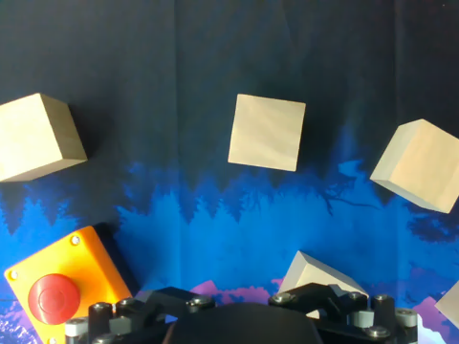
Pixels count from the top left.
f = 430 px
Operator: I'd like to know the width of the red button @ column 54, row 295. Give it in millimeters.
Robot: 38 millimeters.
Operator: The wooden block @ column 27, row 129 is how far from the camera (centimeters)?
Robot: 35.7 centimeters.
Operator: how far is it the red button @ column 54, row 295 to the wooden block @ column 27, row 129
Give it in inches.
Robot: 5.4 inches.
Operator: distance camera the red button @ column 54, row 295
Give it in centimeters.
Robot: 33.2 centimeters.
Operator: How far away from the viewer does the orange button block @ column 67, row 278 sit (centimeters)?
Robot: 33.5 centimeters.
